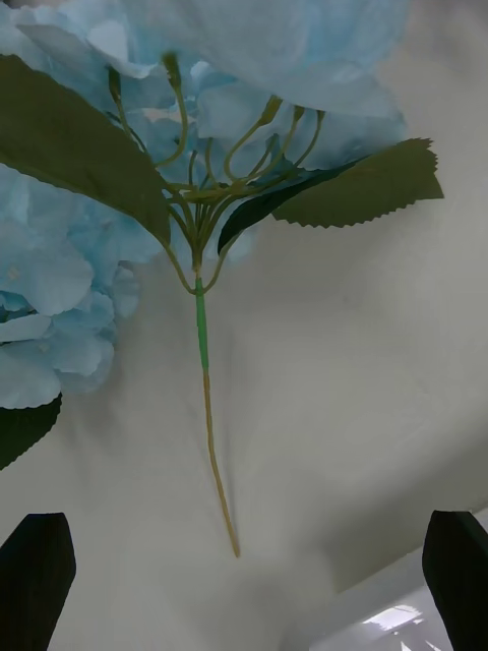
Query: Estimate how far from the lens pixel 445,464 is. Measure in cm.
Result: around 20.2 cm
Query: How far away does pixel 289,230 sit from the point where this was shot (cm)?
Result: around 21.4 cm
Query: Please report the distance between the lens and pixel 232,404. Measure in cm.
Result: around 23.6 cm
